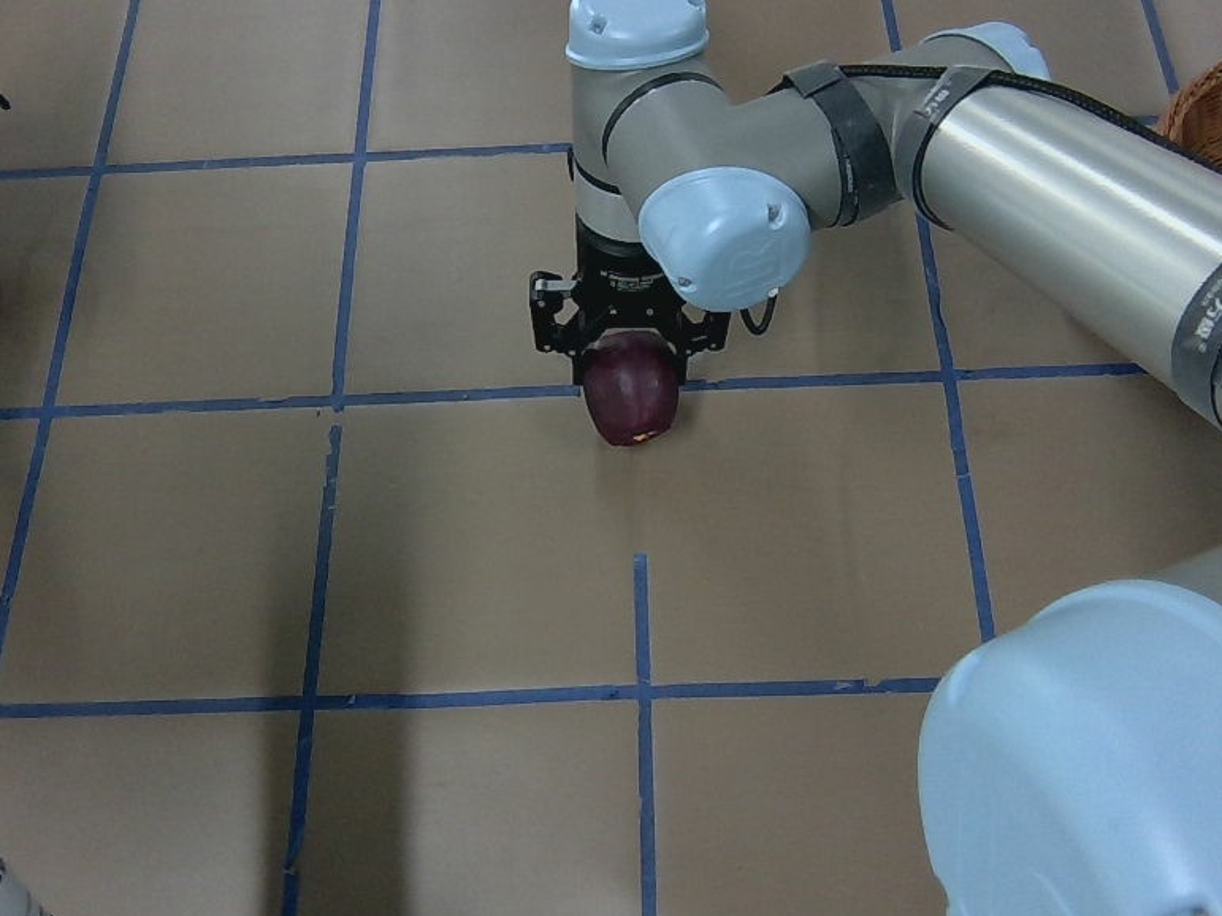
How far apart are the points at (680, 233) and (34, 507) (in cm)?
61.2
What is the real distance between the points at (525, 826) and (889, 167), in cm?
49.3
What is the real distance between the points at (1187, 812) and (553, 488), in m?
0.666
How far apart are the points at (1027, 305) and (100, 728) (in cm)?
77.9
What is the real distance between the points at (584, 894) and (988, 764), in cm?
54.5
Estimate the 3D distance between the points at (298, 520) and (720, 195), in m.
0.482
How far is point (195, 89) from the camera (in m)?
1.038
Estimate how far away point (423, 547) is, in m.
0.839
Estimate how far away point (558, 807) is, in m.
0.758
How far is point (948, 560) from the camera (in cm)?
81.5
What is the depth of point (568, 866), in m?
0.742
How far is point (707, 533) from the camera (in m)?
0.832
